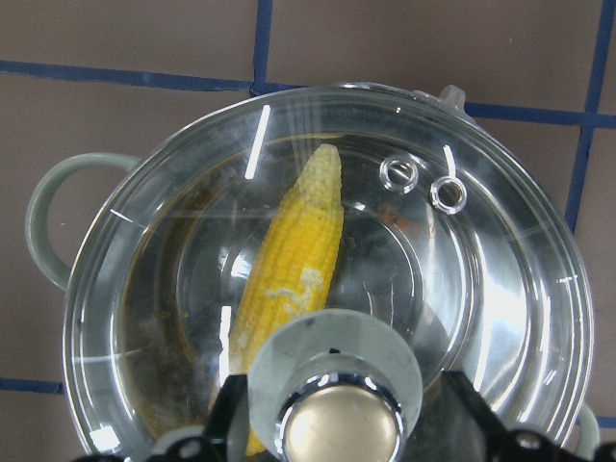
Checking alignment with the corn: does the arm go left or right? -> left
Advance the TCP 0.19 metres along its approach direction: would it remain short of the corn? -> no
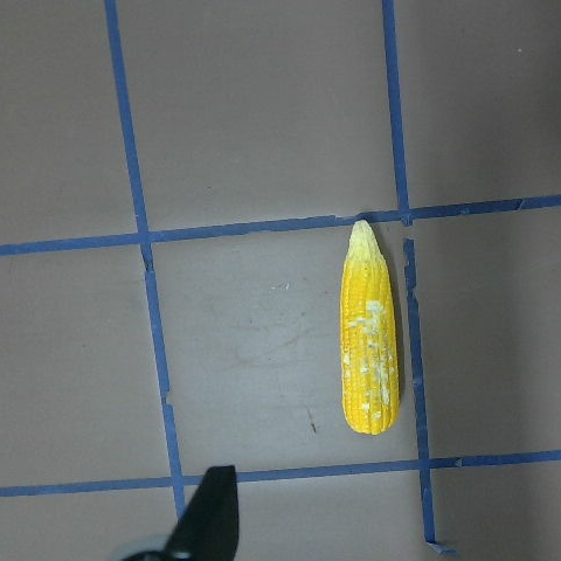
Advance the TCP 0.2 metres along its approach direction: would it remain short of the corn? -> yes
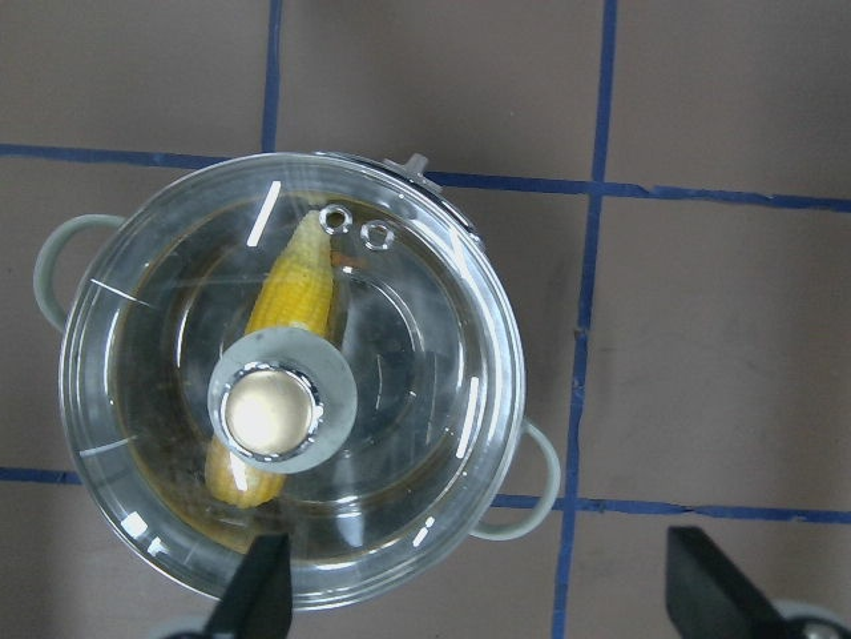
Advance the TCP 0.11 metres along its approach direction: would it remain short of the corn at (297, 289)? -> yes
